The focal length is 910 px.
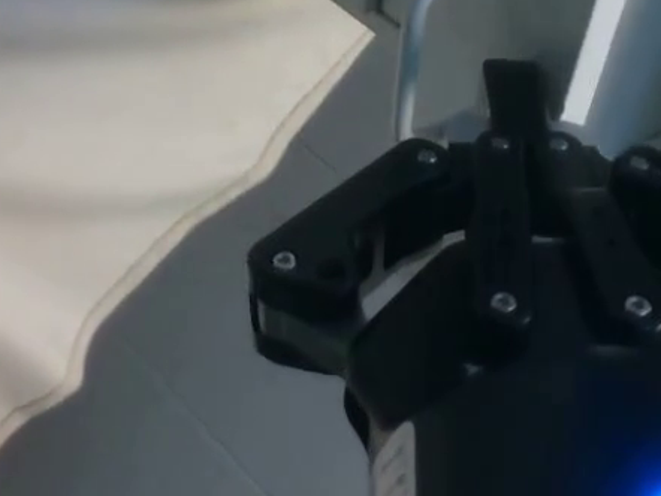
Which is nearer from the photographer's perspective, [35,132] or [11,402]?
[35,132]

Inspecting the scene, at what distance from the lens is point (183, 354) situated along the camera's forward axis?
1.38 meters

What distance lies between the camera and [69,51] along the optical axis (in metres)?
0.51

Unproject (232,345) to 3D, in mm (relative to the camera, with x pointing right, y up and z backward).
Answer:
(-145, -145, -1364)

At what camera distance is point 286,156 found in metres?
1.46

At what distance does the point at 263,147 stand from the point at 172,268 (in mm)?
784

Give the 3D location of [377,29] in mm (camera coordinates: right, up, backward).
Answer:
(27, 126, -520)

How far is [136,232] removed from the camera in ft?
2.17

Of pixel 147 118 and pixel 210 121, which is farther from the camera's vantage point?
pixel 210 121

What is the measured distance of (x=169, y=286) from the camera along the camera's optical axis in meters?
1.43

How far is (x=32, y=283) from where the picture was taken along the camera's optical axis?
24.23 inches

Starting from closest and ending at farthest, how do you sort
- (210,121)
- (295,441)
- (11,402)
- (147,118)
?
(147,118) < (210,121) < (11,402) < (295,441)

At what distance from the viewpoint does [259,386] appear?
1.33 metres

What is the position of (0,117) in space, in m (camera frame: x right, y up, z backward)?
(-0.179, 0.071, -0.509)

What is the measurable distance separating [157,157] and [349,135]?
846mm

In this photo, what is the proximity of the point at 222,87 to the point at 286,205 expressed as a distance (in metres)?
0.81

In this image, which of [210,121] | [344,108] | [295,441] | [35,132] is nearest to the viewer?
[35,132]

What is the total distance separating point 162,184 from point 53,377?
16.7 cm

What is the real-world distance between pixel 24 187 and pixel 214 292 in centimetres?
85.8

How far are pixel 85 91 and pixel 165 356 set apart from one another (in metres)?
0.89

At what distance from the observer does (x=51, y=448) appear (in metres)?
1.39

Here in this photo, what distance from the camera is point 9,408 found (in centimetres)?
68.5

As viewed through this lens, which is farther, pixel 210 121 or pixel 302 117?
pixel 302 117
